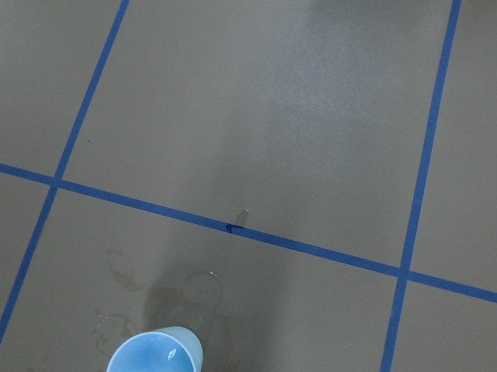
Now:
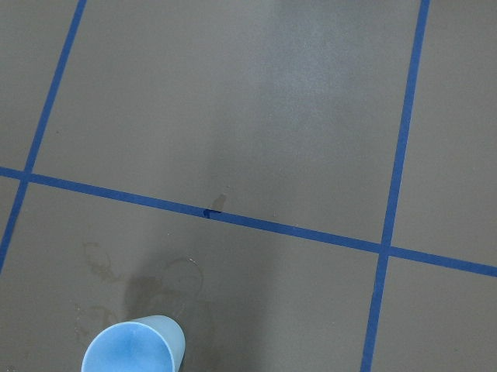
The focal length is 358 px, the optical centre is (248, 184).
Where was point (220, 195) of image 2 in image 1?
[243, 211]
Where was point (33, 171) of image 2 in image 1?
[62, 178]
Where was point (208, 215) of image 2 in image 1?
[230, 230]
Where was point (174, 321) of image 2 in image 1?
[193, 333]
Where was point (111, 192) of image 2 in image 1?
[137, 202]
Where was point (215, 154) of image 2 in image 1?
[240, 171]
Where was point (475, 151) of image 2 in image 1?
[496, 180]
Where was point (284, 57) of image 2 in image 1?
[311, 80]
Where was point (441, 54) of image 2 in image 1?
[464, 84]
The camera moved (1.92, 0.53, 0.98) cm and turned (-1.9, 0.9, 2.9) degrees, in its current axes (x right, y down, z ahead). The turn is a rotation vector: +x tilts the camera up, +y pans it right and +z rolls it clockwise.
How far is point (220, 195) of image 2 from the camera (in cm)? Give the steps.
In image 1: (243, 211)
Lens distortion: small
With the camera's turn undone = (243, 211) rotated by (1.9, -0.9, -2.9) degrees = (238, 199)
Parallax in x = 238 − 220 = 18 px
Pixels from centre = 238 − 248 = -10 px
Depth = (focal length × move right − pixels from centre × move ahead) ÷ parallax = (358 × 1.92 − (-10) × 0.98) ÷ 18 = (687.36 − (-9.8)) ÷ 18 = 697.16 ÷ 18 = 38.7 cm
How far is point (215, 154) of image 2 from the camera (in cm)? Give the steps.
In image 1: (240, 171)
Lens distortion: small
With the camera's turn undone = (240, 171) rotated by (1.9, -0.9, -2.9) degrees = (233, 160)
Parallax in x = 233 − 215 = 18 px
Pixels from centre = 233 − 248 = -15 px
Depth = (focal length × move right − pixels from centre × move ahead) ÷ parallax = (358 × 1.92 − (-15) × 0.98) ÷ 18 = (687.36 − (-14.7)) ÷ 18 = 702.06 ÷ 18 = 39.0 cm
